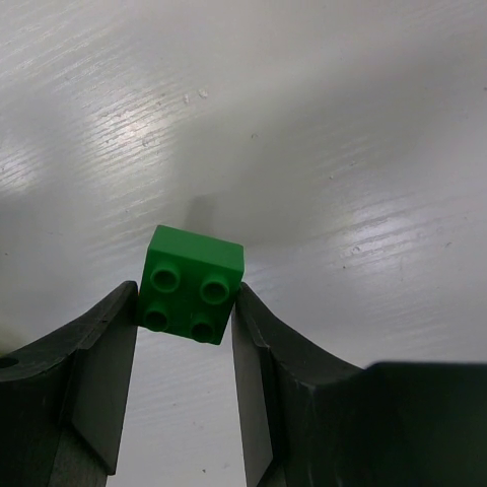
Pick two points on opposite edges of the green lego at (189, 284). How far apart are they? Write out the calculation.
Actual size: about 3.5 cm
Opposite edges: (177, 335), (201, 235)
Size in the image = sqrt((201 - 177)^2 + (335 - 235)^2) = 103 px
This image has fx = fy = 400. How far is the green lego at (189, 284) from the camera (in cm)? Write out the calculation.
Depth = focal length * actual size / size in the image = 400 * 3.5 / 103 = 13.6 cm
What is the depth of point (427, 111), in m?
0.143
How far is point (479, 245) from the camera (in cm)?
15.9
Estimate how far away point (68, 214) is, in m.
0.168
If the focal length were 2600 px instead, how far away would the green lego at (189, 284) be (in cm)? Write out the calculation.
Depth = focal length * actual size / size in the image = 2600 * 3.5 / 103 = 88.3 cm
